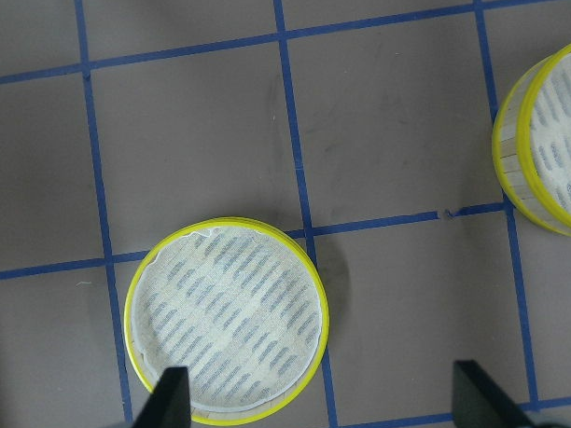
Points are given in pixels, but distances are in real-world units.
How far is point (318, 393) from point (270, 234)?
8.19 inches

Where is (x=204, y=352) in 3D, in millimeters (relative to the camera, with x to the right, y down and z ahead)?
(-92, 158, 494)

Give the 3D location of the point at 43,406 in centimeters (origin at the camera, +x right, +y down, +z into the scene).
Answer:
(-29.7, 23.6, 53.0)

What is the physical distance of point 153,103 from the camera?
0.526 metres

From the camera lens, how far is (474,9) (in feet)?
1.680

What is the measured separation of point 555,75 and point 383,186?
0.743 ft

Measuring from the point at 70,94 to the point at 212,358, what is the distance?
362 mm

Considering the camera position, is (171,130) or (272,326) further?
(171,130)

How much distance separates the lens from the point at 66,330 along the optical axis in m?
0.529

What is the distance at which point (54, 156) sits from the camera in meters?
0.530

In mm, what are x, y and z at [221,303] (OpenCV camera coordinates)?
(-73, 102, 494)

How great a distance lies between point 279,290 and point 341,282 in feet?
0.256

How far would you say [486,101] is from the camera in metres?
0.511

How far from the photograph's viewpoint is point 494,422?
0.380ft

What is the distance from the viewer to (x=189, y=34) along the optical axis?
1.720 feet

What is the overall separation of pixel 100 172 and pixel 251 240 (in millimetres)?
208

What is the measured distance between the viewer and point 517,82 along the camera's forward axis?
1.642 ft

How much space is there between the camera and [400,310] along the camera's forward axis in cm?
51.4

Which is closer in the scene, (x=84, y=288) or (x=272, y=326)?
(x=272, y=326)

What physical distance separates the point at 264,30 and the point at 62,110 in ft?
0.875

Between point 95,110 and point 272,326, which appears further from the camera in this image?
point 95,110
